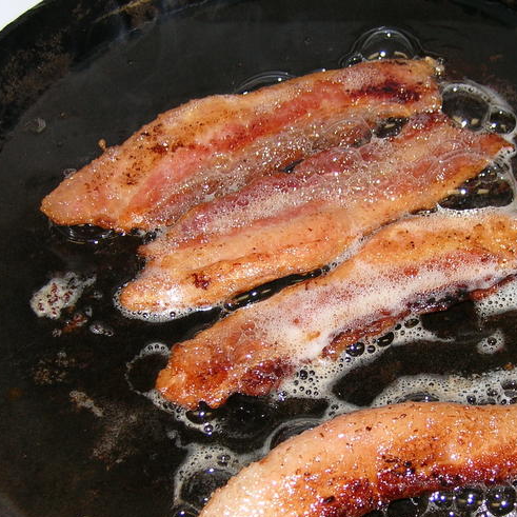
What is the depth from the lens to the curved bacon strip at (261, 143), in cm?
45.6
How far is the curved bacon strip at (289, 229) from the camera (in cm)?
44.0
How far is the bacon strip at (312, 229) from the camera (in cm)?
44.0
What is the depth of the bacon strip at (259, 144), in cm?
45.6
